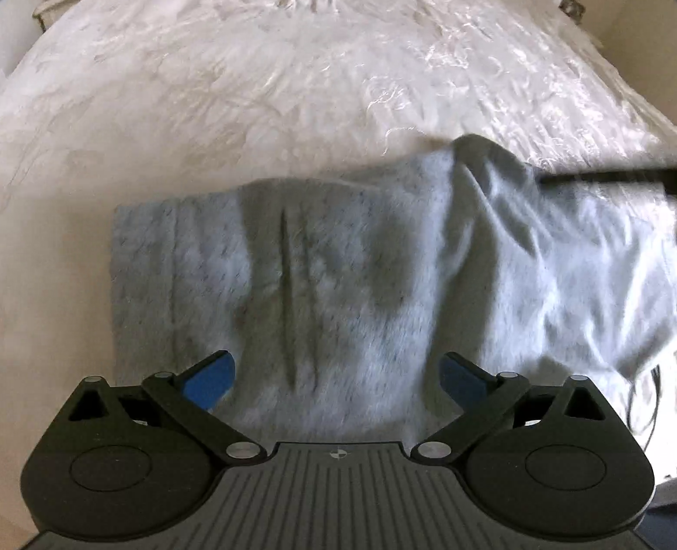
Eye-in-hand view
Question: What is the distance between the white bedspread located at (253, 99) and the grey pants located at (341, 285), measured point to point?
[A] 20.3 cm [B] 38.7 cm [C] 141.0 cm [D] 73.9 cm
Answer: [A]

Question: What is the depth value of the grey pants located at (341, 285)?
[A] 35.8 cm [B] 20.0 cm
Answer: [B]

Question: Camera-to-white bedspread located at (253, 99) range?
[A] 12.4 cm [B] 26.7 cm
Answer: [B]

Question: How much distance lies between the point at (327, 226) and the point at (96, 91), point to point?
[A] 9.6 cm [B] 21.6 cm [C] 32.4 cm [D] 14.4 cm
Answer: [C]

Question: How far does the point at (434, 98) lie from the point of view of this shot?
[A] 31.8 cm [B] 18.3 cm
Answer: [A]

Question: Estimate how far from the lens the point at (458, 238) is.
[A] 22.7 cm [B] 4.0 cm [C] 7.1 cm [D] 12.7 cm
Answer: [A]

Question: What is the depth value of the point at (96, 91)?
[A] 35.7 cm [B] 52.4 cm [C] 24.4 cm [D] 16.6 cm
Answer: [C]

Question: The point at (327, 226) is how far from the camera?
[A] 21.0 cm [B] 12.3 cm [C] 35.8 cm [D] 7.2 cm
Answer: [A]

